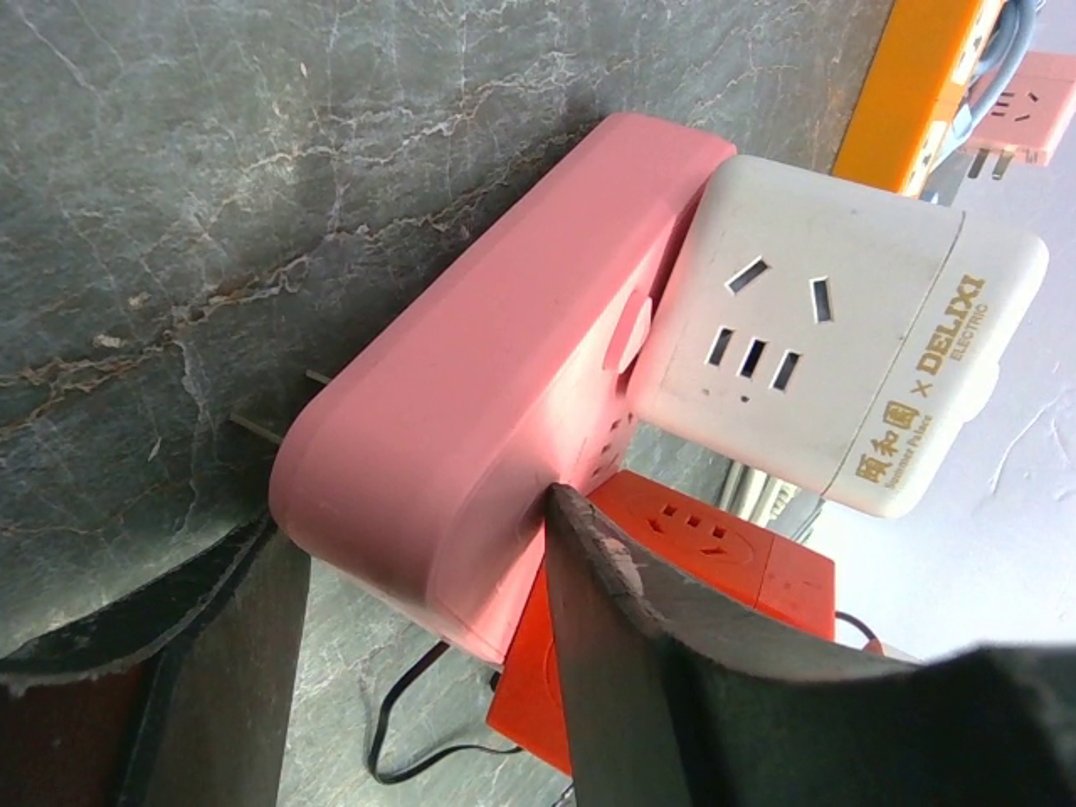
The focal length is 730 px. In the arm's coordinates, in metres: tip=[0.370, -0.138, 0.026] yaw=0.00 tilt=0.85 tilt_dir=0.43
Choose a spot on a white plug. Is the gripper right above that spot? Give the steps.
White plug: at (849, 293)
Going straight down, the gripper lands at: (424, 496)
Offset right in the image: about 0.058 m
Offset up in the image: about 0.042 m
Image right, in the arm's axes = (cos(yaw), sin(yaw)) = (cos(0.00), sin(0.00)) = (1.000, 0.000)
Image up, in the arm's axes = (-sin(yaw), cos(yaw)) = (0.000, 1.000)
Move = offset right * image right + offset up * image up = 0.058 * (1.000, 0.000) + 0.042 * (0.000, 1.000) = (0.058, 0.042) m
Goal = tip + move = (0.370, -0.138) + (0.058, 0.042) = (0.428, -0.096) m
Distance to move = sqrt(0.058^2 + 0.042^2) = 0.072 m
Lined up (within 0.02 m)? 0.072 >= 0.02, so no
